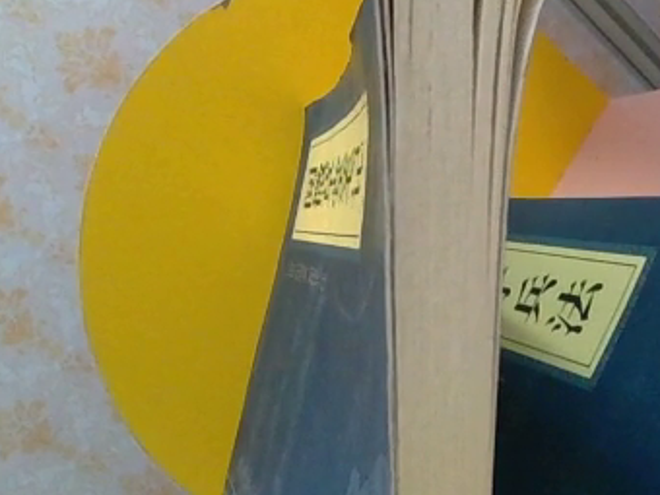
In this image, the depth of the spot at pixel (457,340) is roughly 66 millimeters.
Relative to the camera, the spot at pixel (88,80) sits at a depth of 644 millimeters.
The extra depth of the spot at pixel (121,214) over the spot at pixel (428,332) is 168 millimeters.
